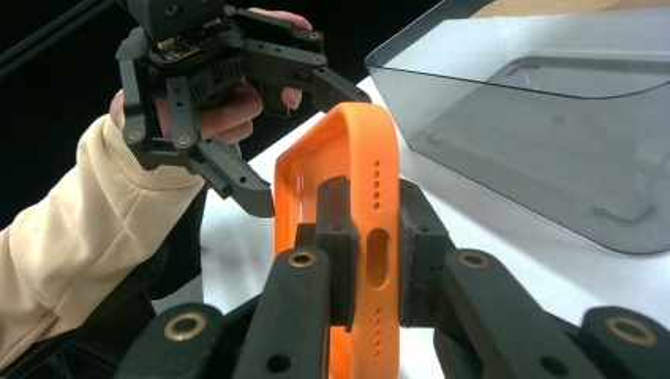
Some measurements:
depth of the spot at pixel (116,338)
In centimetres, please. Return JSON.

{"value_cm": 41.4}

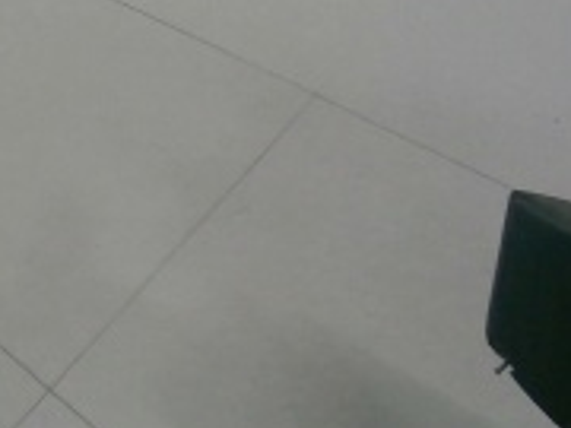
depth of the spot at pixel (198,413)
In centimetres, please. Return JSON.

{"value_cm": 13.0}

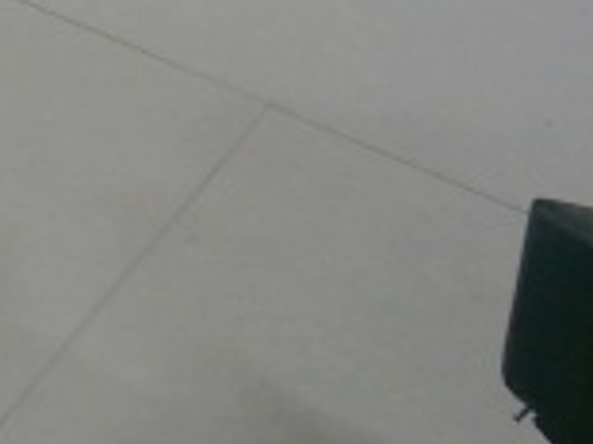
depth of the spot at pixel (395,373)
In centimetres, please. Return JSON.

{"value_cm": 14.5}

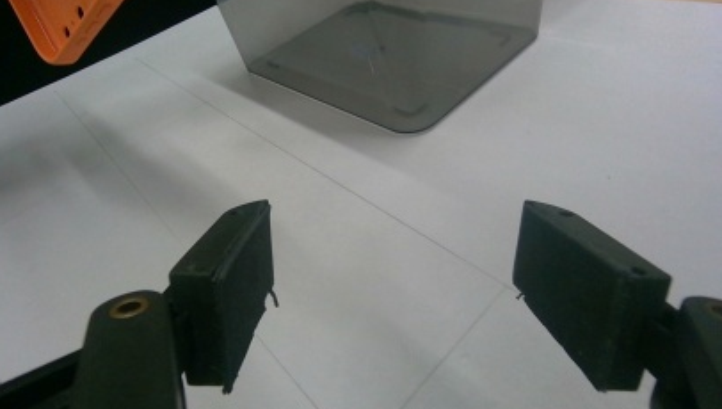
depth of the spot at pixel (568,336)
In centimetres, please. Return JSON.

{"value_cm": 7.6}

